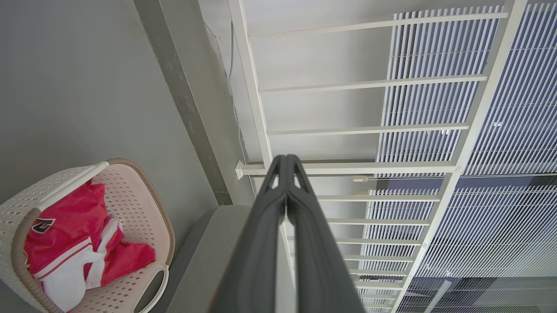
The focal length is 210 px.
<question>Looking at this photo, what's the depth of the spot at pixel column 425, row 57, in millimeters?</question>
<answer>It's roughly 749 millimeters from the lens.</answer>
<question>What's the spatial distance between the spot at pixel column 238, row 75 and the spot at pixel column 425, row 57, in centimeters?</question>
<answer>Best guess: 76.0 centimeters.</answer>
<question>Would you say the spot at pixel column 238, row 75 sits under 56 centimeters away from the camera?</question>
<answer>no</answer>
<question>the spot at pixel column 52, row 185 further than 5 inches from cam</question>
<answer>yes</answer>
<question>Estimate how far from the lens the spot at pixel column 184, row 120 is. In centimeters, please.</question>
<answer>That's 76.3 centimeters.</answer>
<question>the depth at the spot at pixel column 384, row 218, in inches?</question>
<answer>The spot at pixel column 384, row 218 sits about 47.1 inches away.</answer>
